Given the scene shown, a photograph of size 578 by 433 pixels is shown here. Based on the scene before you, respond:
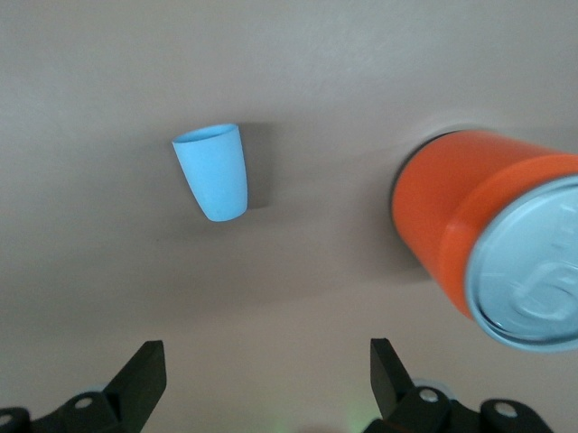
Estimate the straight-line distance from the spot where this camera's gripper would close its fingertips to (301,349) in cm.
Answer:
43.8

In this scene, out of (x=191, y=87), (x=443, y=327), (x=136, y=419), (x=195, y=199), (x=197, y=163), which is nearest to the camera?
(x=136, y=419)

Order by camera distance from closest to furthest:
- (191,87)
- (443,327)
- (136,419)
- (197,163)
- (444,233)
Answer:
(136,419) → (444,233) → (197,163) → (191,87) → (443,327)

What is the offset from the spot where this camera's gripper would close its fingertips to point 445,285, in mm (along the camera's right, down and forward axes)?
(157, 4, 165)

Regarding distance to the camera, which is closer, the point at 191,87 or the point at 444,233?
the point at 444,233

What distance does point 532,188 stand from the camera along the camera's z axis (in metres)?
0.27

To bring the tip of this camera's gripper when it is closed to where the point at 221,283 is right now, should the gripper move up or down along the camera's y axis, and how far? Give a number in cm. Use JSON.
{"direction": "down", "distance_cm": 4.0}

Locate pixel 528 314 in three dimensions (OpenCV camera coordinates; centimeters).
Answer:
(20.8, 8.4, 30.3)

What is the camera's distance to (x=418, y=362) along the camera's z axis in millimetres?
581

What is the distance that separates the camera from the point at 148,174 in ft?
1.53

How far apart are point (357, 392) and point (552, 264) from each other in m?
0.43

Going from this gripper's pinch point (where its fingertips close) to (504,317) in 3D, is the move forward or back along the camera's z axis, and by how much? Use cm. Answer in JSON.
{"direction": "forward", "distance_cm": 14.0}

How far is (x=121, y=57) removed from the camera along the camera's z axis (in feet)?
1.36

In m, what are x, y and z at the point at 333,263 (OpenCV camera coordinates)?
(0.062, 0.068, 0.515)

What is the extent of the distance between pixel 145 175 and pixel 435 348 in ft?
1.71

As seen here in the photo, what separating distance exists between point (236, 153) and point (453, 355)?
48.3 cm

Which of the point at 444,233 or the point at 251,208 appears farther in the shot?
the point at 251,208

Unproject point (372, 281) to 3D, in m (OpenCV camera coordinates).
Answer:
(0.122, 0.096, 0.526)

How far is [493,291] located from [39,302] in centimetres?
62.0

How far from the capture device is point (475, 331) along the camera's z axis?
560 millimetres

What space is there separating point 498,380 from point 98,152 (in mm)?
724

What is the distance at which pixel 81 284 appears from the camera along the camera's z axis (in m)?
0.53

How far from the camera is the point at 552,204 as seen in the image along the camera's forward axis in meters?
0.27

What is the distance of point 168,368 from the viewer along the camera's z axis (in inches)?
23.05

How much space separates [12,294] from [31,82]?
325 millimetres

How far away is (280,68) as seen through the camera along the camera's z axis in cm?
41.8

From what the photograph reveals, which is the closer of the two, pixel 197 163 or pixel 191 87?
pixel 197 163
